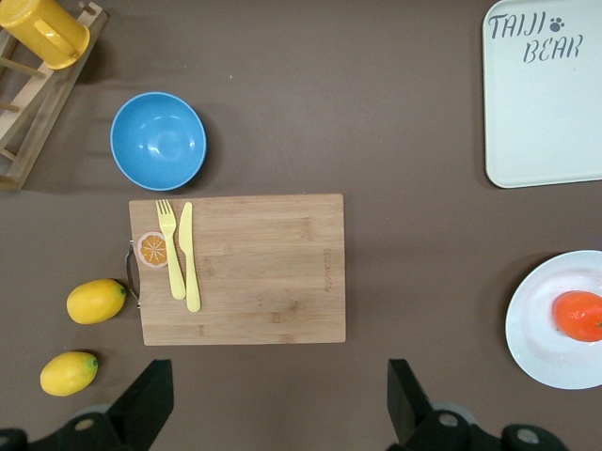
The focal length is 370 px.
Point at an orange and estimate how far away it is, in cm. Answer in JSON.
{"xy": [578, 315], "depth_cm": 52.8}
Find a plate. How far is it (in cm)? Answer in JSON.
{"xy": [535, 339], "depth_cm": 58.4}
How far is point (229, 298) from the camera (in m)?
0.574
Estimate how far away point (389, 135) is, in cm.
54.5
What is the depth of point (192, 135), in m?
0.538
